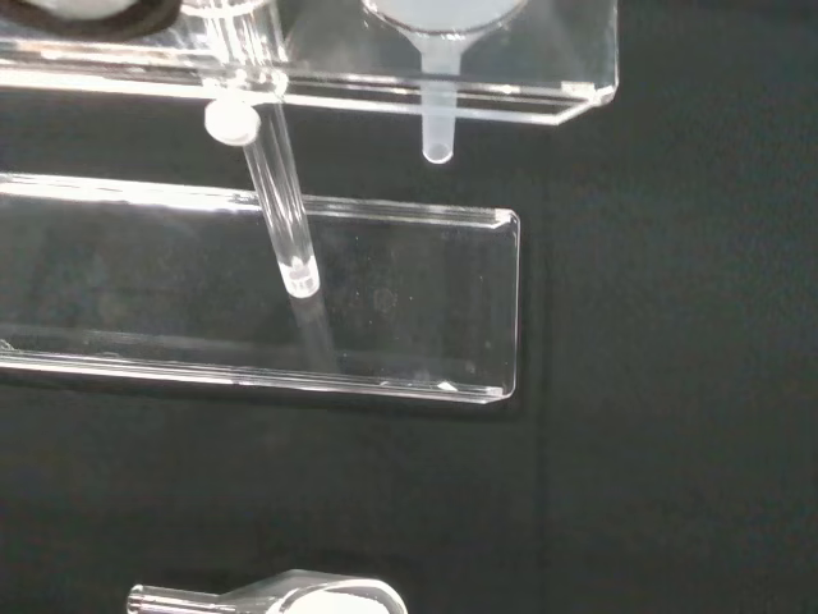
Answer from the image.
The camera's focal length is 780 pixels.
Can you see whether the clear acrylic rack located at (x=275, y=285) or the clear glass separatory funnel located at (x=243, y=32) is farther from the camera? clear acrylic rack
